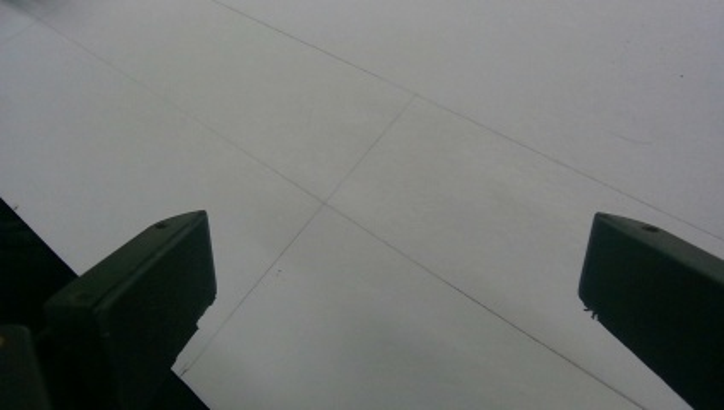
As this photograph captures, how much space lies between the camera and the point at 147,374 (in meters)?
0.064

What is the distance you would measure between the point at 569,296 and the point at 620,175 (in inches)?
3.07

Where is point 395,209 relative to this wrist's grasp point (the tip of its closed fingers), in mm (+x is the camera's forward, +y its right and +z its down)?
(92, 10, -4)

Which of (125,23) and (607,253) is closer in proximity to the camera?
(607,253)

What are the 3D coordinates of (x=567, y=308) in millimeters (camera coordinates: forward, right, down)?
(174, 97, 49)

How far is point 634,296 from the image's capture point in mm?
74

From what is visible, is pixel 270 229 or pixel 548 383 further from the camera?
pixel 270 229

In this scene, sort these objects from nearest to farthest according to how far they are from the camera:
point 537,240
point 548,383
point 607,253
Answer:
point 607,253, point 548,383, point 537,240

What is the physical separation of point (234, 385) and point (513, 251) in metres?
0.150

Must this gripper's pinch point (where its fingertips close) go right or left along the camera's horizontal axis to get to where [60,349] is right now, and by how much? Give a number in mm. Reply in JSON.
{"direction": "left", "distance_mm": 53}

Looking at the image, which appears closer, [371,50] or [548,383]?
[548,383]

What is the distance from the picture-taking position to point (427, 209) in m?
0.203

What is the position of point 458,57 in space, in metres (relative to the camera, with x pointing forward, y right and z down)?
(0.250, 0.066, -0.100)

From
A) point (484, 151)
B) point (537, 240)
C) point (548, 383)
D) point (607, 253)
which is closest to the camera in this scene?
point (607, 253)

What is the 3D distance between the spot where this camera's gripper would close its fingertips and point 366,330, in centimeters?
8.5

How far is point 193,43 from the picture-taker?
0.280m

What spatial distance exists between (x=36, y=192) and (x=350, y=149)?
0.653 ft

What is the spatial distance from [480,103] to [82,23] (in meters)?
0.322

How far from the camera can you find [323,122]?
236 millimetres

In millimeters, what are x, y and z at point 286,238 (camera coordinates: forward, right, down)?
(203, -41, 18)

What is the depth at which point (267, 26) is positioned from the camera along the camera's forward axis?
281 millimetres

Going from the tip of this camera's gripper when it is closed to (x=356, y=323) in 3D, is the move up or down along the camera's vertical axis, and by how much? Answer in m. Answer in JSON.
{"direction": "down", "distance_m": 0.051}

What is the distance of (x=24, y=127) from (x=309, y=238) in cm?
22.5

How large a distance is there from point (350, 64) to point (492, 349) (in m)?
0.197

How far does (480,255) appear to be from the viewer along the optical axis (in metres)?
0.189

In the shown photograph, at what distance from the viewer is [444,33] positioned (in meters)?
0.262

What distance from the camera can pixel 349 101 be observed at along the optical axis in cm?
24.2
